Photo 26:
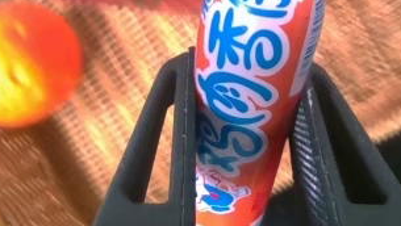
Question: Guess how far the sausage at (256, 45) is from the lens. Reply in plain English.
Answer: Maybe 8.9 centimetres.

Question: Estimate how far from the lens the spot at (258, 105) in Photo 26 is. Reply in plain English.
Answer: It's roughly 9.9 centimetres from the lens.

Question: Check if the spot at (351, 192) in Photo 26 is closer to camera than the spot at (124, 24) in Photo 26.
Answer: yep

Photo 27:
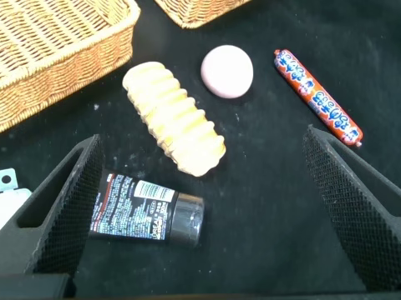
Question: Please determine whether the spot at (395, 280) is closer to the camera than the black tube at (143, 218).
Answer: yep

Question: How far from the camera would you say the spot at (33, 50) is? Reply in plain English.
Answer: It's roughly 29.4 centimetres from the lens.

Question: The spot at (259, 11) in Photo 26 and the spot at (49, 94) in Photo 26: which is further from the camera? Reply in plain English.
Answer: It would be the spot at (49, 94) in Photo 26.

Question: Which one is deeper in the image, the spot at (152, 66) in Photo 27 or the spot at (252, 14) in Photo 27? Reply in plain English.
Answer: The spot at (252, 14) in Photo 27 is more distant.

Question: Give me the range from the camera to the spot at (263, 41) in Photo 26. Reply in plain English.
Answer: About 8.9 centimetres.

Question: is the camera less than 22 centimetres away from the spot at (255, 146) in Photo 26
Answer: yep

